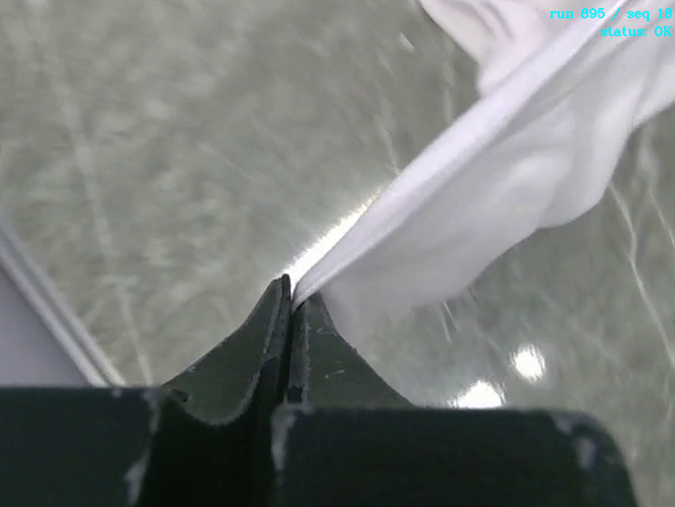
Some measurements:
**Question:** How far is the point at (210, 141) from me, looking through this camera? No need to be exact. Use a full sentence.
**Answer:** From the viewpoint of this photo, the point at (210, 141) is 417 millimeters away.

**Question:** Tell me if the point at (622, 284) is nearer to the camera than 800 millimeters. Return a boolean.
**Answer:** True

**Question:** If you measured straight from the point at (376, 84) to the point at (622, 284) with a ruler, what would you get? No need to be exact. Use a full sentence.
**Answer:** Going straight from the point at (376, 84) to the point at (622, 284) covers 216 millimeters.

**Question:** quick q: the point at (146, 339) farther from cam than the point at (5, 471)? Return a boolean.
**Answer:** True

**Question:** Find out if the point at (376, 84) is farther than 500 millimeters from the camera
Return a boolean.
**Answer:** False

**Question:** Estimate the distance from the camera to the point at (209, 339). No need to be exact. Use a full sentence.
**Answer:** From where the picture was taken, the point at (209, 339) is about 423 millimeters away.

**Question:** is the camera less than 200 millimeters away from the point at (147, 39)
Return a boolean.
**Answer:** False

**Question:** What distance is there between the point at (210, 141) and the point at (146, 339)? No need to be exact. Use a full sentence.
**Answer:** A straight line from the point at (210, 141) to the point at (146, 339) would be 159 millimeters long.

